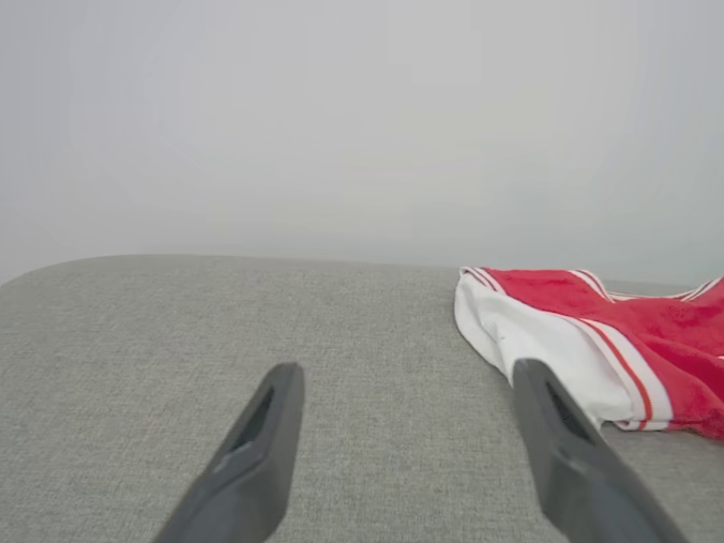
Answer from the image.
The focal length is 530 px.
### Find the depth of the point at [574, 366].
~0.265 meters

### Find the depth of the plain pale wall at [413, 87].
~0.517 meters

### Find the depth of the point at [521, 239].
~0.578 meters

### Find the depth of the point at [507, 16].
~0.479 meters

